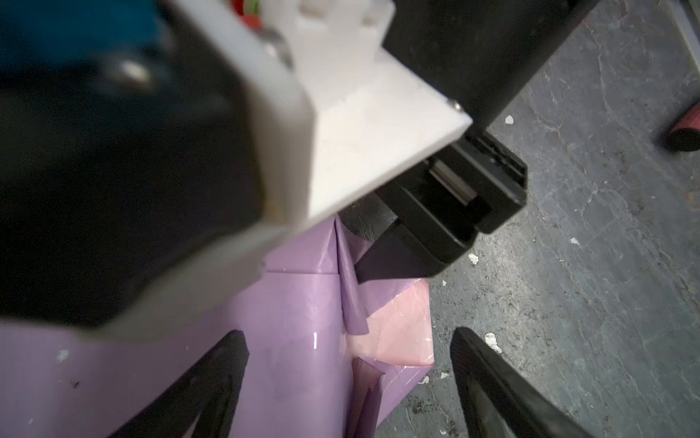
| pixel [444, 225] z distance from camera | 0.076 m |
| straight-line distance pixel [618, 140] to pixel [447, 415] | 0.229 m |
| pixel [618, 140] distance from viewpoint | 0.191 m |
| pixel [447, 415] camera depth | 0.158 m |
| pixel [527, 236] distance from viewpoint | 0.180 m |
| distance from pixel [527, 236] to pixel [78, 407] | 0.263 m |
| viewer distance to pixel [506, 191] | 0.067 m |
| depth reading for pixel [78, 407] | 0.104 m |
